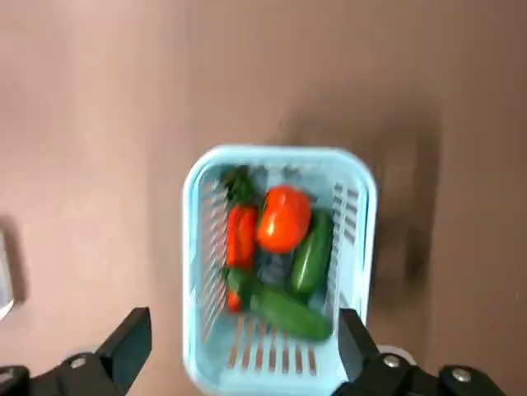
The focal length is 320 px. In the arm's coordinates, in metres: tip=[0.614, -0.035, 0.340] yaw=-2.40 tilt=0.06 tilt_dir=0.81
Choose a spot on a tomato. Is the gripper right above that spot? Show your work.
Tomato: pixel (285, 219)
Going straight down, the gripper lands at: (271, 218)
Offset right in the image: about 0.018 m
Offset up in the image: about -0.001 m
Image right, in the arm's axes = (cos(yaw), sin(yaw)) = (cos(-2.40), sin(-2.40)) = (-0.737, -0.675)
Image up, in the arm's axes = (-sin(yaw), cos(yaw)) = (0.675, -0.737)
Move = offset right * image right + offset up * image up = 0.018 * (-0.737, -0.675) + (-0.001) * (0.675, -0.737) = (-0.014, -0.011) m
Goal = tip + move = (0.614, -0.035) + (-0.014, -0.011) = (0.600, -0.046) m
Distance to move = sqrt((-0.014)^2 + (-0.011)^2) = 0.018 m
Lined up (within 0.02 m)? 0.018 < 0.02, so yes
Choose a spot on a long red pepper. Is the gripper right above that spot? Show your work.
Long red pepper: pixel (240, 235)
Going straight down, the gripper lands at: (271, 218)
Offset right in the image: about -0.047 m
Offset up in the image: about -0.032 m
Image right, in the arm's axes = (cos(yaw), sin(yaw)) = (cos(-2.40), sin(-2.40)) = (-0.737, -0.675)
Image up, in the arm's axes = (-sin(yaw), cos(yaw)) = (0.675, -0.737)
Move = offset right * image right + offset up * image up = -0.047 * (-0.737, -0.675) + (-0.032) * (0.675, -0.737) = (0.013, 0.055) m
Goal = tip + move = (0.614, -0.035) + (0.013, 0.055) = (0.627, 0.020) m
Distance to move = sqrt(0.013^2 + 0.055^2) = 0.057 m
Lined up (within 0.02 m)? 0.057 >= 0.02, so no
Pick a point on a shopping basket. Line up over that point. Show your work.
Shopping basket: pixel (195, 271)
Going straight down, the gripper lands at: (271, 218)
Offset right in the image: about -0.081 m
Offset up in the image: about -0.049 m
Image right, in the arm's axes = (cos(yaw), sin(yaw)) = (cos(-2.40), sin(-2.40)) = (-0.737, -0.675)
Image up, in the arm's axes = (-sin(yaw), cos(yaw)) = (0.675, -0.737)
Move = offset right * image right + offset up * image up = -0.081 * (-0.737, -0.675) + (-0.049) * (0.675, -0.737) = (0.027, 0.091) m
Goal = tip + move = (0.614, -0.035) + (0.027, 0.091) = (0.641, 0.056) m
Distance to move = sqrt(0.027^2 + 0.091^2) = 0.095 m
Lined up before moving (within 0.02 m)? 0.095 >= 0.02, so no
